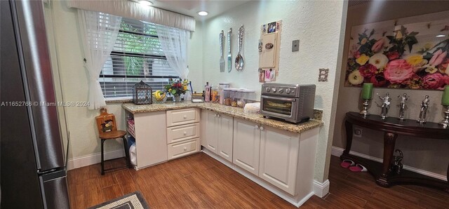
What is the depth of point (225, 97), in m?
2.828
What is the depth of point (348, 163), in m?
2.616
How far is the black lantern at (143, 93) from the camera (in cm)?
262.5
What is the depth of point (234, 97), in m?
2.746
